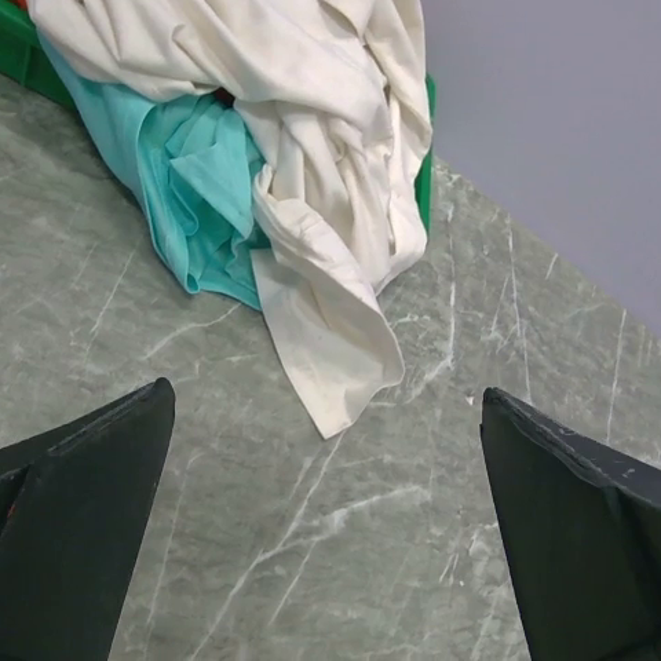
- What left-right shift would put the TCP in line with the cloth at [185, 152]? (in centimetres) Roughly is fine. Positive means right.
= -10
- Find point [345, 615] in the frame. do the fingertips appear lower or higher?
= higher
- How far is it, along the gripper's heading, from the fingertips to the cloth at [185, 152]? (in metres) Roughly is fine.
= 0.22
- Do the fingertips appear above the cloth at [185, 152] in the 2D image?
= no
